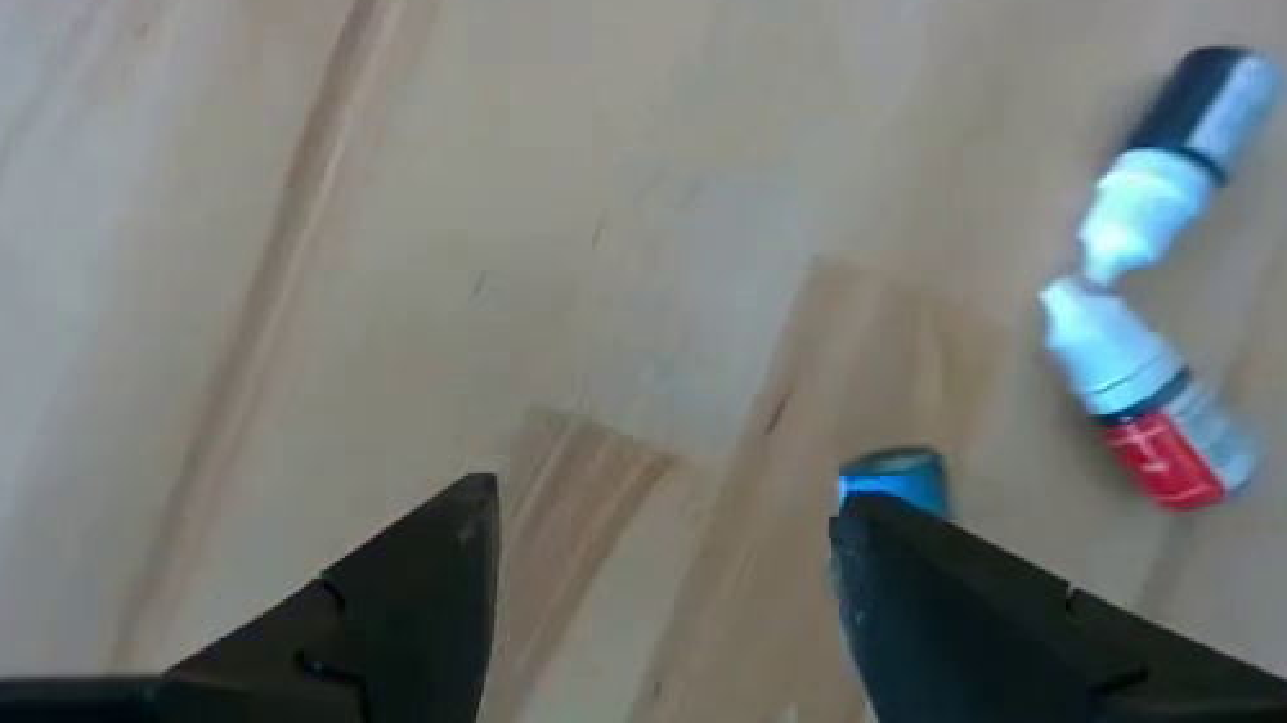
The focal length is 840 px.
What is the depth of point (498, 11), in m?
0.169
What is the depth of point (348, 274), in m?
0.166
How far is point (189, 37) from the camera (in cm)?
16.7
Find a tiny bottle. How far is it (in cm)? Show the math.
Location: (1177, 441)
Edges: (1048, 286), (1225, 498)
Size in the image = sqrt((1225 - 1048)^2 + (498 - 286)^2) = 276 px
Actual size ≈ 4.9 cm
Depth = focal length * actual size / size in the image = 840 * 4.9 / 276 = 14.9 cm
